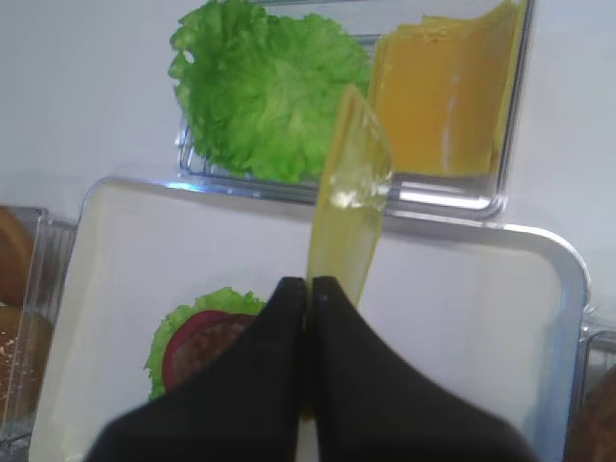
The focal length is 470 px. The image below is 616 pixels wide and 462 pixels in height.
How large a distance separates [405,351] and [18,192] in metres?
0.399

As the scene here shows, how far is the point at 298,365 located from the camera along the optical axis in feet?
0.309

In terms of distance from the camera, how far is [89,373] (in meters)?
0.388

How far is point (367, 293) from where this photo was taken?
30.4 centimetres

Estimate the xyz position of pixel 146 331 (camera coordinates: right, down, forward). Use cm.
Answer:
(-12.9, 9.1, 37.1)

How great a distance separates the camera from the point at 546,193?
0.888 feet

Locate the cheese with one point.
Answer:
(348, 207)

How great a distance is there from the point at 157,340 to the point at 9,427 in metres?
0.147

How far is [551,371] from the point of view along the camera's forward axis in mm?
255

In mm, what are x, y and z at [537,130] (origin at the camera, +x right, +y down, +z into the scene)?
(133, -51, 278)

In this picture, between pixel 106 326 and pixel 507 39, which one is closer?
pixel 507 39

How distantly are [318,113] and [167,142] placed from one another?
0.490 feet

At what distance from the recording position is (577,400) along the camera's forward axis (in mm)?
214

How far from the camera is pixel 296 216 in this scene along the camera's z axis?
0.331 meters

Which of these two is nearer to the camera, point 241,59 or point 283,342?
point 283,342

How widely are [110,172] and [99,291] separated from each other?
10.3 cm

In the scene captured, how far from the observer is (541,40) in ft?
0.936

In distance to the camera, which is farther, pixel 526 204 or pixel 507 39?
pixel 526 204
